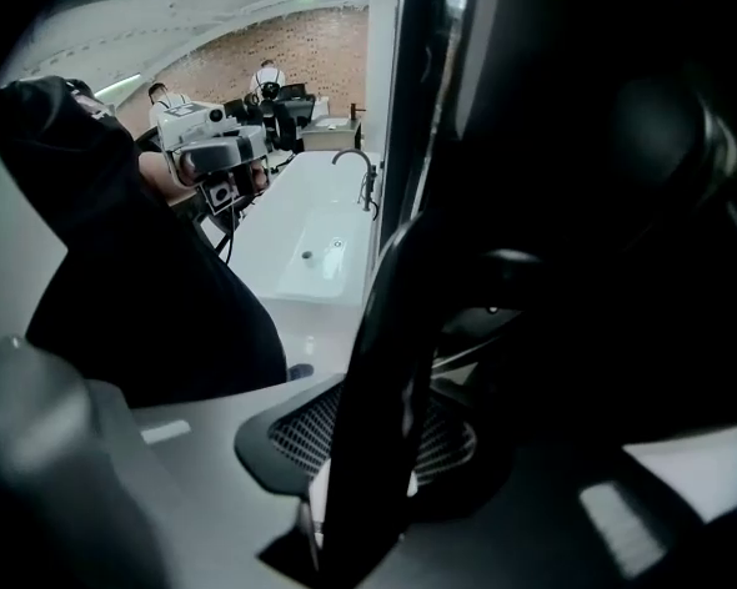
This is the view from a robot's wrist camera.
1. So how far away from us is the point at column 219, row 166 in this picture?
139 mm
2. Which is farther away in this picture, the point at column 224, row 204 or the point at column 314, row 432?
The point at column 224, row 204
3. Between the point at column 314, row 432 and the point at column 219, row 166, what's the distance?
237 mm
